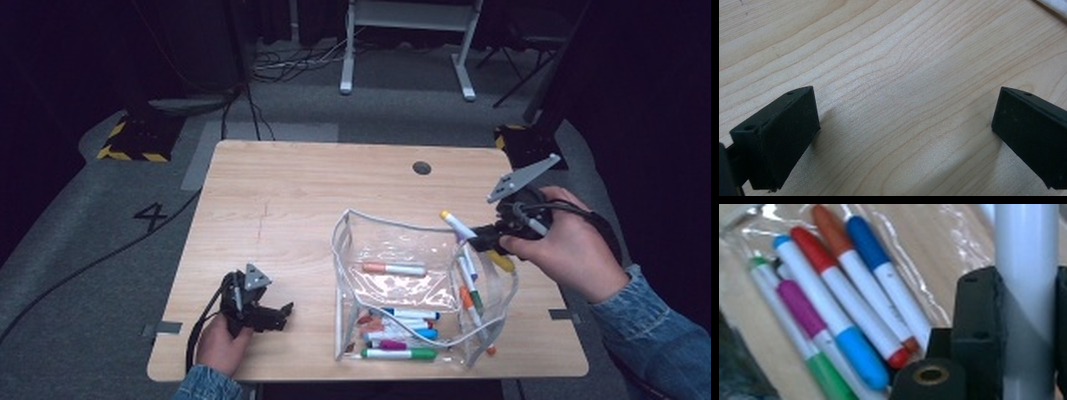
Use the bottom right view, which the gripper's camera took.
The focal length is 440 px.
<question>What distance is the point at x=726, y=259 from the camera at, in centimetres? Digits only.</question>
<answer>36.9</answer>
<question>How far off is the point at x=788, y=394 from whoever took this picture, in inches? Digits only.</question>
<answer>13.6</answer>
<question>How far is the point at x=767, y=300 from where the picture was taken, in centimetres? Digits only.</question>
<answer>35.3</answer>
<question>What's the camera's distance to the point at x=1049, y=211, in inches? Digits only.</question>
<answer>4.0</answer>
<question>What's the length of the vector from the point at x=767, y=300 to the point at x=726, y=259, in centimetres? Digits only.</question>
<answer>5.1</answer>
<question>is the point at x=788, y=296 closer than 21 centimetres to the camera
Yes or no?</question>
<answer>No</answer>
